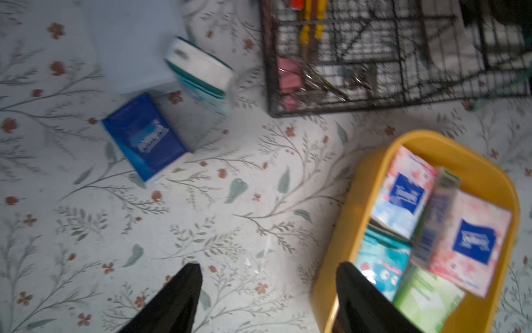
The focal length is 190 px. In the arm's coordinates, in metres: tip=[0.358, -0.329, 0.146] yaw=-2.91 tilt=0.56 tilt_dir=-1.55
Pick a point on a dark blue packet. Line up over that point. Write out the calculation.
Dark blue packet: at (144, 136)
Going straight down, the gripper lands at: (250, 219)
Gap right in the picture ~ -0.109 m
Gap up in the picture ~ 0.085 m
Picture right, in the arm's axes = (cos(yaw), sin(yaw)) = (cos(-2.91), sin(-2.91)) = (-0.973, -0.230)
Picture up, in the arm's axes = (-sin(yaw), cos(yaw)) = (0.230, -0.973)
Move = gap right * picture right + gap up * picture up = -0.109 * (-0.973, -0.230) + 0.085 * (0.230, -0.973) = (0.126, -0.058) m
Goal = tip + move = (0.358, -0.329) + (0.126, -0.058) = (0.484, -0.387) m
Length of the move = sqrt(0.126**2 + (-0.058)**2) = 0.139 m
Lined up already (within 0.02 m)? 0.139 >= 0.02, so no
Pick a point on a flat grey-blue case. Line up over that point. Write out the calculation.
Flat grey-blue case: at (129, 43)
Going straight down, the gripper lands at: (250, 219)
Gap right in the picture ~ -0.126 m
Gap up in the picture ~ 0.172 m
Picture right, in the arm's axes = (cos(yaw), sin(yaw)) = (cos(-2.91), sin(-2.91)) = (-0.973, -0.230)
Picture up, in the arm's axes = (-sin(yaw), cos(yaw)) = (0.230, -0.973)
Move = gap right * picture right + gap up * picture up = -0.126 * (-0.973, -0.230) + 0.172 * (0.230, -0.973) = (0.162, -0.138) m
Goal = tip + move = (0.358, -0.329) + (0.162, -0.138) = (0.520, -0.467) m
Length of the move = sqrt(0.162**2 + (-0.138)**2) = 0.213 m
Lined up already (within 0.02 m)? 0.213 >= 0.02, so no
